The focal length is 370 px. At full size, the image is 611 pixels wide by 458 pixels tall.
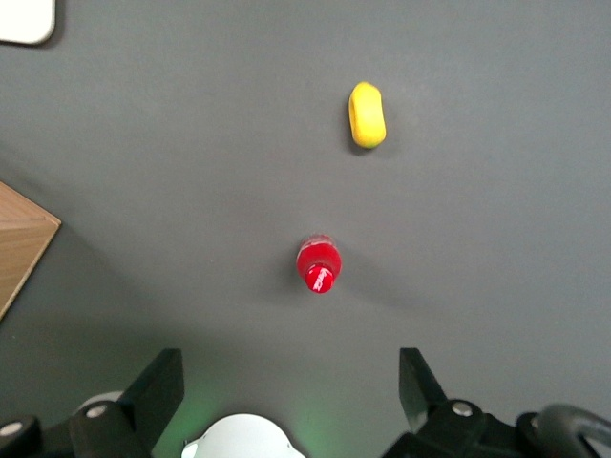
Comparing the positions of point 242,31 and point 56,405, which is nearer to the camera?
point 242,31

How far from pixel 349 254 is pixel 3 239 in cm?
43.5

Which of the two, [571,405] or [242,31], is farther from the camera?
[571,405]

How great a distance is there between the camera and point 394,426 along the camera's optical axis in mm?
564

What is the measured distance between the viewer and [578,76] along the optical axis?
512mm

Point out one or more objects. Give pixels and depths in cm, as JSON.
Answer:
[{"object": "bottle", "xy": [319, 260], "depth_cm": 38.1}]

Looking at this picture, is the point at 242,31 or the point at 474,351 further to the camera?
the point at 474,351

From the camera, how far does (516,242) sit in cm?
53.5

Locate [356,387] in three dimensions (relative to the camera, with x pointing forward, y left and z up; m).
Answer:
(0.556, -0.071, -0.241)

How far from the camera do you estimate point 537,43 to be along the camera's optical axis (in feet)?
1.662

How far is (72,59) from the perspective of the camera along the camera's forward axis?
50.3cm

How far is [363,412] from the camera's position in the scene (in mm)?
561

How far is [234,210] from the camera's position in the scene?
526mm

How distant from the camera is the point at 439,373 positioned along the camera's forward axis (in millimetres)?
555

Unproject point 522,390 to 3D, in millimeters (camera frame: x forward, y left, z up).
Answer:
(560, -327, -249)

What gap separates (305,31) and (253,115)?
0.443ft

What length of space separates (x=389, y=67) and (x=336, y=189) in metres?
0.184

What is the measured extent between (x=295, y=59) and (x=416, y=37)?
0.558 feet
